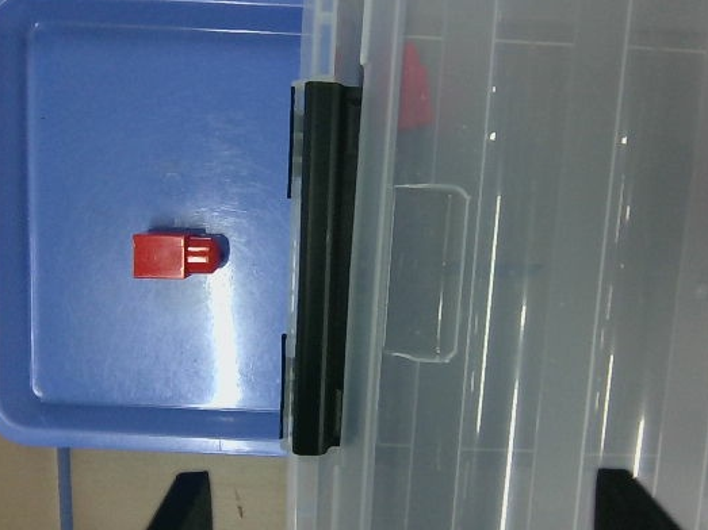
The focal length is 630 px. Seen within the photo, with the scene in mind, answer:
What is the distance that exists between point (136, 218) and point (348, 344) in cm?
23.6

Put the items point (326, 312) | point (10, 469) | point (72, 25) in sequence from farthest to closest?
point (10, 469) > point (72, 25) > point (326, 312)

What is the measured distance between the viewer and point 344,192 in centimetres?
29.6

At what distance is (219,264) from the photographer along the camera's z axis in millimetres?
469

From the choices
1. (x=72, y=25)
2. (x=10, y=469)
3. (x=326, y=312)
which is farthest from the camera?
(x=10, y=469)

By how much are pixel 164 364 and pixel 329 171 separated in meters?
0.260

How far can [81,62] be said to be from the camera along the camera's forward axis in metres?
0.451

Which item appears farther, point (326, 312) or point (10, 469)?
point (10, 469)

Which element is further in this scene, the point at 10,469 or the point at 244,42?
the point at 10,469

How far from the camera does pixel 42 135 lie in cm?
45.8

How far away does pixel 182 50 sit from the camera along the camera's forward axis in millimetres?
450

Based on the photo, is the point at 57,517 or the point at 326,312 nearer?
the point at 326,312

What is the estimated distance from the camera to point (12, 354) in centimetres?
46.5

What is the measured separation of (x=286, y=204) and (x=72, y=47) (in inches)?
7.51

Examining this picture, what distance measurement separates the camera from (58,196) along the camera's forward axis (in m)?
0.464

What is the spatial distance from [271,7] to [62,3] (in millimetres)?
145

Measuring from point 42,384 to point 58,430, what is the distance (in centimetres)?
4.2

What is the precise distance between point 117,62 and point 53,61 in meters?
0.046

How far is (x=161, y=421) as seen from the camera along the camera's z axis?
473 mm

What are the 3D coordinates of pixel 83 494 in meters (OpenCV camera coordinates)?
(-0.211, 0.179, 0.494)

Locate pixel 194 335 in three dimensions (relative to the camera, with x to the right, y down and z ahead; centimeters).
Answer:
(-12.1, 5.4, 47.7)

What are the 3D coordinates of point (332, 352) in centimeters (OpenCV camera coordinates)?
(-1.0, 4.2, 30.3)

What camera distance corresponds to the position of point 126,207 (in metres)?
0.465
